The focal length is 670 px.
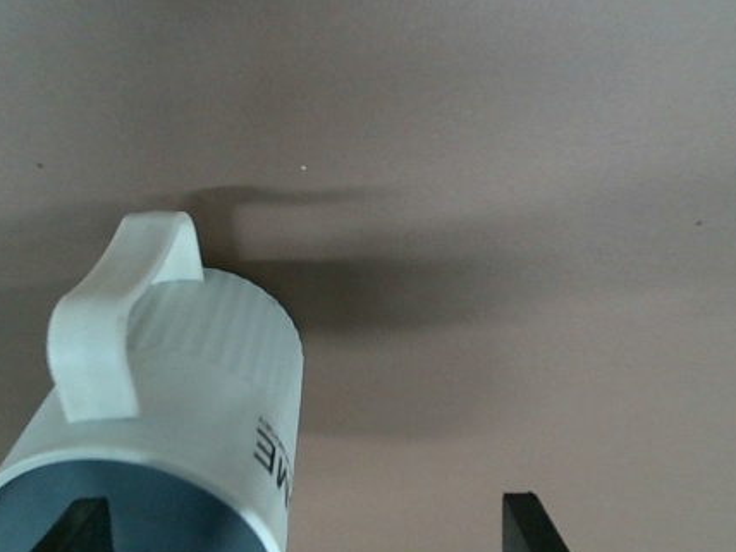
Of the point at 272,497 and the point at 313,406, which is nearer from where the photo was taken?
the point at 272,497

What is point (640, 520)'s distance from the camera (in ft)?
0.986

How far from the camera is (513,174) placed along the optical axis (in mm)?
220

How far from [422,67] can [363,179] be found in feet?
0.134

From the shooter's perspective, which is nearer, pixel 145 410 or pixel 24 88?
pixel 145 410

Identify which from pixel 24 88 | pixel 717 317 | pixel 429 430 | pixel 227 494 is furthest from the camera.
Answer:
pixel 429 430

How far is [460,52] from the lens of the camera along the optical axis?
0.200 m

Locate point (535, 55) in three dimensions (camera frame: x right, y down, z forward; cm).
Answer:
(5.1, -6.7, 20.1)

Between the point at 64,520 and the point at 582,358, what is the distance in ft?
0.622

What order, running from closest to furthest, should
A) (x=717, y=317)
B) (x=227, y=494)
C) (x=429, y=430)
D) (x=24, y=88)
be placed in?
(x=227, y=494) → (x=24, y=88) → (x=717, y=317) → (x=429, y=430)

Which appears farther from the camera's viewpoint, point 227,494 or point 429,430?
point 429,430

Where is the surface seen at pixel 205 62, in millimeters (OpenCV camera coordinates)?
(-50, -66, 203)

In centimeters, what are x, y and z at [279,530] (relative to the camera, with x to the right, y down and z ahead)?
(-2.3, 6.6, 17.2)

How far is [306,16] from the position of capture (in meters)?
0.196

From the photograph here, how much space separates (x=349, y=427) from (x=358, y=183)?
10.8 cm

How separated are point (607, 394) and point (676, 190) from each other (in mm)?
87

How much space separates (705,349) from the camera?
254 mm

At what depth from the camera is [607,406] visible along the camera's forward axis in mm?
268

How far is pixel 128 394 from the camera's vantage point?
163mm

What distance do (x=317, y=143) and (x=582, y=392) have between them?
0.143m

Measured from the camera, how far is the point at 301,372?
0.248 metres

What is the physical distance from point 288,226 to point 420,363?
76mm

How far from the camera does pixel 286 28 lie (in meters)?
0.197
